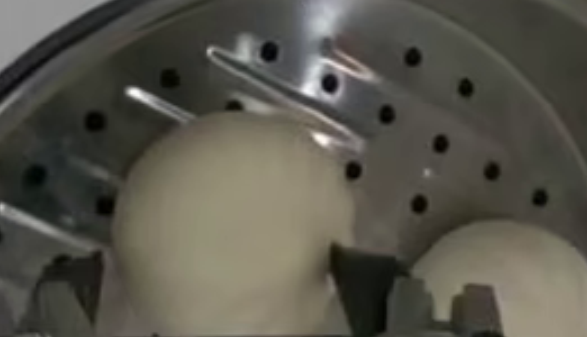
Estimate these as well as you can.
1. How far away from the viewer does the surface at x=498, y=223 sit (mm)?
It's roughly 282 mm from the lens.
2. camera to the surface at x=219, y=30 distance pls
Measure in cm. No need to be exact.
About 24 cm.
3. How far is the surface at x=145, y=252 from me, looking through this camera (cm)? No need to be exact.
It's 24 cm away.
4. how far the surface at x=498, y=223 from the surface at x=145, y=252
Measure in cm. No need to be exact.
Roughly 13 cm in a straight line.
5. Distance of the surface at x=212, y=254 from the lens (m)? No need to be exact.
Around 0.24 m.
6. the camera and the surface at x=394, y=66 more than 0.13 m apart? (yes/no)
Yes.
